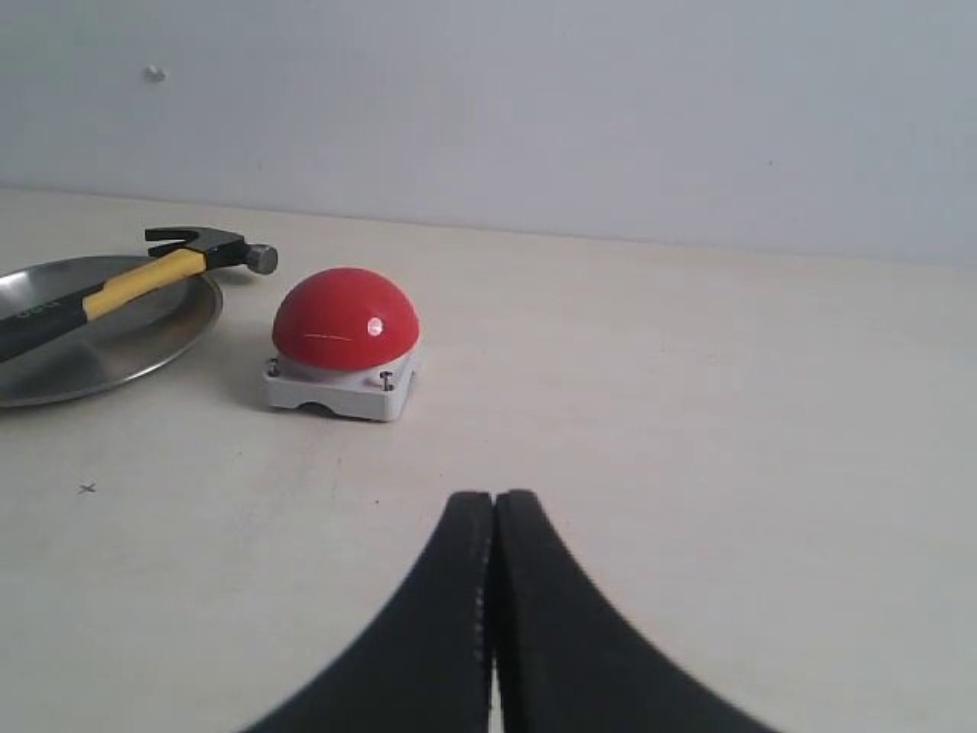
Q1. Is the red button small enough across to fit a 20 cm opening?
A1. yes

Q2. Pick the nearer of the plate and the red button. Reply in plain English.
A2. Looks like the red button.

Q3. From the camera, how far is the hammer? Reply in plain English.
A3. 58 cm, roughly.

